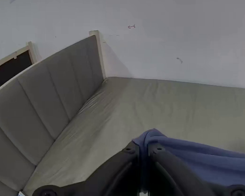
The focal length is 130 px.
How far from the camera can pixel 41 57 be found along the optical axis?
1257 millimetres

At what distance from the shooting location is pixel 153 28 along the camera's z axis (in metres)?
0.764

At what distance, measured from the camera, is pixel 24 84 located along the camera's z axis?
0.438m

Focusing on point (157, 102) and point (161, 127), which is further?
point (157, 102)

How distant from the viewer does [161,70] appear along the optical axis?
0.925 metres

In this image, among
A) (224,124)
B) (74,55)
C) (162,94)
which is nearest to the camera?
(224,124)

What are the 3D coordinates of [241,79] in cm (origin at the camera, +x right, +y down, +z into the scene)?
(88.4, -12.3, 71.7)

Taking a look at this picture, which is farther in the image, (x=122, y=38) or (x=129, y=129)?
(x=122, y=38)

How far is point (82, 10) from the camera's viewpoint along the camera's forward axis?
2.731 ft

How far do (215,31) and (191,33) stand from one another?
0.161 metres

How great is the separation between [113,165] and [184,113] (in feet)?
2.176

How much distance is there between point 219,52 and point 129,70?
26.36 inches

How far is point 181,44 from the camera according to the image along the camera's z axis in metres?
0.759

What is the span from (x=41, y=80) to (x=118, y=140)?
428 millimetres

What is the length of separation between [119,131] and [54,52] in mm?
1027

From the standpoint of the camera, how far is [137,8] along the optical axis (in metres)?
0.715

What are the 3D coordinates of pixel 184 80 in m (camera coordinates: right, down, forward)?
(0.450, -0.127, 0.906)

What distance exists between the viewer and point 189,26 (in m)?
0.672

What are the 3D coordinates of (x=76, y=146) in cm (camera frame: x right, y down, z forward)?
(-21.8, 22.4, 58.2)

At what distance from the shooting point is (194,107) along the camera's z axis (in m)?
0.672

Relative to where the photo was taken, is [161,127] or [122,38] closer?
[161,127]

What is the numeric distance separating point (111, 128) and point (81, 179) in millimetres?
282

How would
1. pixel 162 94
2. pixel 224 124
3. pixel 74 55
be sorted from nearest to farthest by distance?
pixel 224 124 → pixel 74 55 → pixel 162 94
